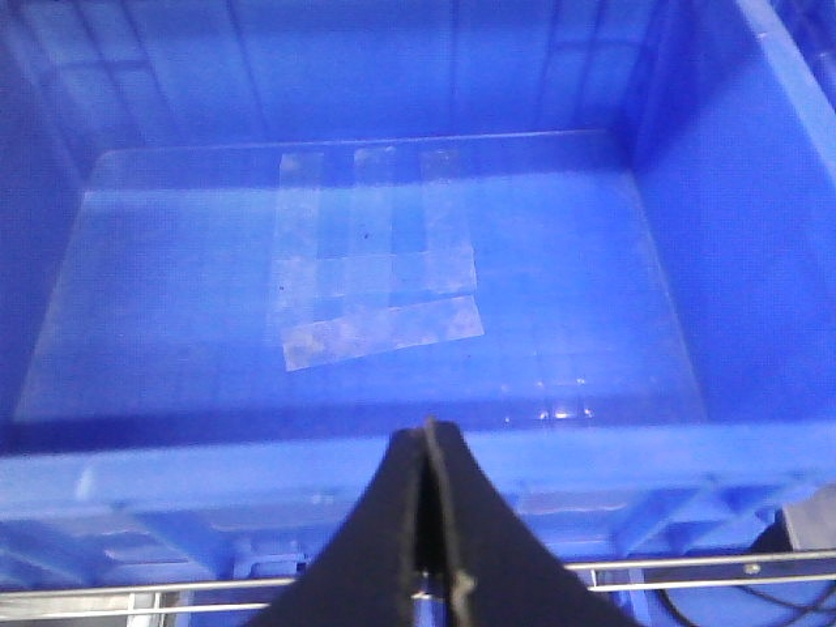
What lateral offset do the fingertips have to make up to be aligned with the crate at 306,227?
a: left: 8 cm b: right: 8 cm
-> a
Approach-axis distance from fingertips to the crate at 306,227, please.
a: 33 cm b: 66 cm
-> a
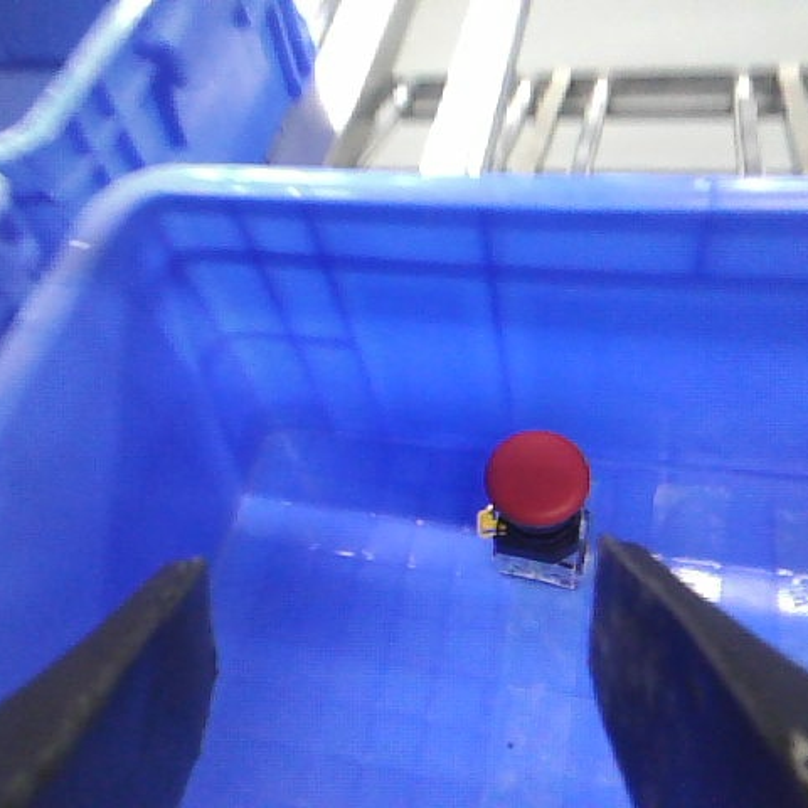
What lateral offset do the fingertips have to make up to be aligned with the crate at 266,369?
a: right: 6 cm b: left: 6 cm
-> b
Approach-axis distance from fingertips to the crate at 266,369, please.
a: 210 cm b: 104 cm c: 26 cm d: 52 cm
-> c
